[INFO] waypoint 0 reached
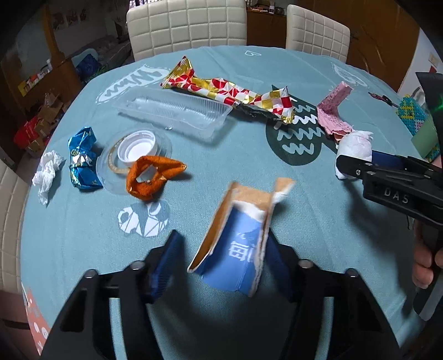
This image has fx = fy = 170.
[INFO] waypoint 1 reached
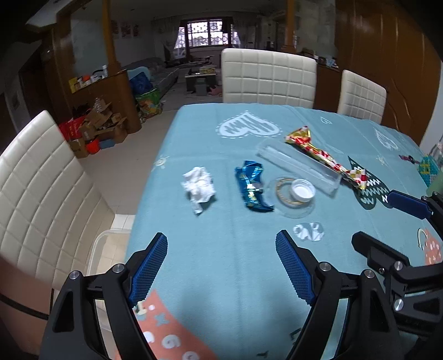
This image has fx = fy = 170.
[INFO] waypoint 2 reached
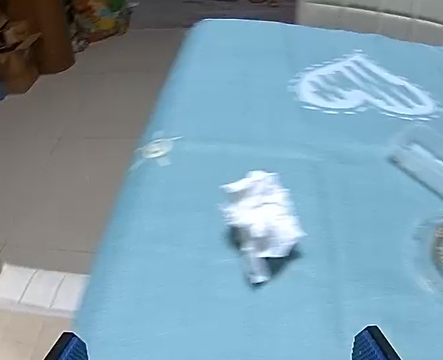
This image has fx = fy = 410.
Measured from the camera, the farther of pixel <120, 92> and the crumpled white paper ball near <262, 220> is pixel <120, 92>.
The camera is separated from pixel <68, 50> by 84.2 inches.
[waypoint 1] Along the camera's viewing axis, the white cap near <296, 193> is 9.6 inches out.
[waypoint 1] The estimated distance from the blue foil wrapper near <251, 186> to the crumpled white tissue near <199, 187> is 3.0 inches.
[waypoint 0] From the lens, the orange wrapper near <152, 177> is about 5.5 inches away.
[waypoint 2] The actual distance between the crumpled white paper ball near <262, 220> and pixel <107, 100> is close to 69.7 inches.
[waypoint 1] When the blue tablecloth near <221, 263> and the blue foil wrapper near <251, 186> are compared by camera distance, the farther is the blue foil wrapper.
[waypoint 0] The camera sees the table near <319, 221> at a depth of 5.1 inches.
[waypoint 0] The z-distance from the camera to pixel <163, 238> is 4.9 inches.
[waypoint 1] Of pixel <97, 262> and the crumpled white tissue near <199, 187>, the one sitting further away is pixel <97, 262>.
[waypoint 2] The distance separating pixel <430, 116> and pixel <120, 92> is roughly 68.0 inches.
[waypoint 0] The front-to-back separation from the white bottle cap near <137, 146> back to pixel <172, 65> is 5.5 inches.
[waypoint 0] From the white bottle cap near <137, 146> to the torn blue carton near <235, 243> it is 5.0 inches.
